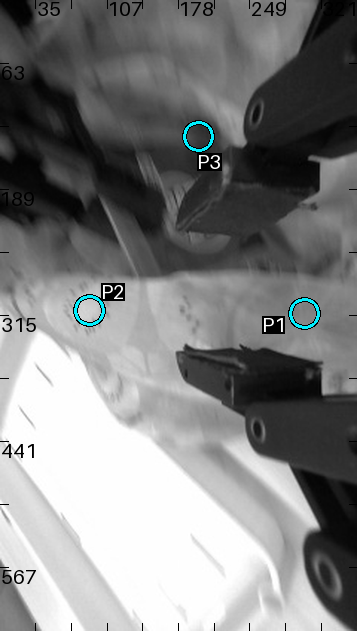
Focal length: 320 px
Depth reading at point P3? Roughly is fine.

Around 212 millimetres.

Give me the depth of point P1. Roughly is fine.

Around 117 millimetres.

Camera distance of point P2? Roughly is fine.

Around 128 millimetres.

